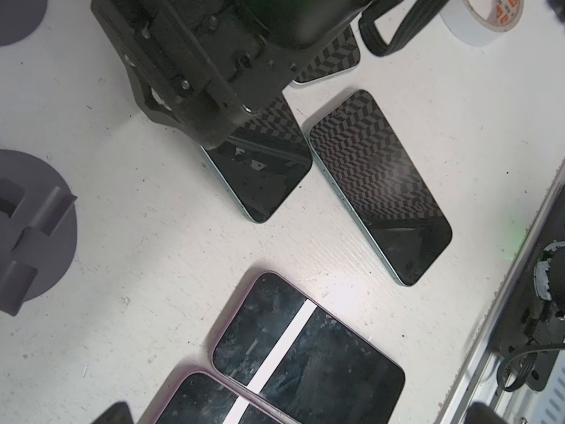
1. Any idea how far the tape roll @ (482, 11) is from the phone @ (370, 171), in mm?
It comes to 202 millimetres.
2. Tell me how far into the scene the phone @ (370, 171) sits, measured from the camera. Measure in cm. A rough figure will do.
28 centimetres or so.
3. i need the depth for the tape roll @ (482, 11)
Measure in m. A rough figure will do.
Close to 0.34 metres.
